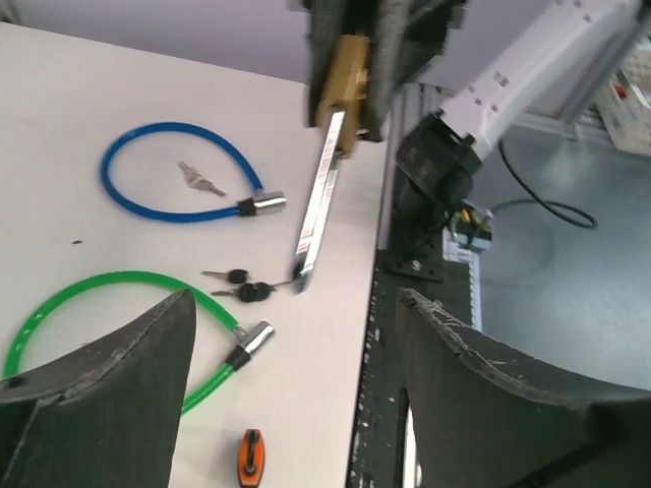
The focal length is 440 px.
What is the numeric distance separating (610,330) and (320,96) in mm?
542

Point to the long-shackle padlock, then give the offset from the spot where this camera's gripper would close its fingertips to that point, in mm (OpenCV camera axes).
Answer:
(341,85), offset (15, -64, -21)

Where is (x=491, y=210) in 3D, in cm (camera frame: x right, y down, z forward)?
(23.1, -4.6, 62.3)

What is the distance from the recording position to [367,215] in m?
0.589

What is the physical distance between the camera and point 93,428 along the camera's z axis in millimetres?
71

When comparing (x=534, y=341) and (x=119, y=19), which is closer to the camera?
(x=534, y=341)

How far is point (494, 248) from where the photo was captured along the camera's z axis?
58.6 cm

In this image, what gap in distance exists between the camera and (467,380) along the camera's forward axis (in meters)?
0.085

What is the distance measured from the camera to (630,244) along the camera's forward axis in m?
0.623

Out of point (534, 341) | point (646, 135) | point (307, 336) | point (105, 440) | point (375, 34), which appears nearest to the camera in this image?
point (105, 440)

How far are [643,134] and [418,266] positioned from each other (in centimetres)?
46.4

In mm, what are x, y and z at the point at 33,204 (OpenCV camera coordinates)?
(-366, -49, 523)

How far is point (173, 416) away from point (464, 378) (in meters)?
0.077

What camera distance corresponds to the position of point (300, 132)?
0.667 metres

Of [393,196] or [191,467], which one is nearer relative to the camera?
[191,467]

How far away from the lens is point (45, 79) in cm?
66.2

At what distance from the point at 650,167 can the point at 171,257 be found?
2.478ft

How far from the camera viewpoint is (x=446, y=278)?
542 millimetres

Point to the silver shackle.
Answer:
[317,198]
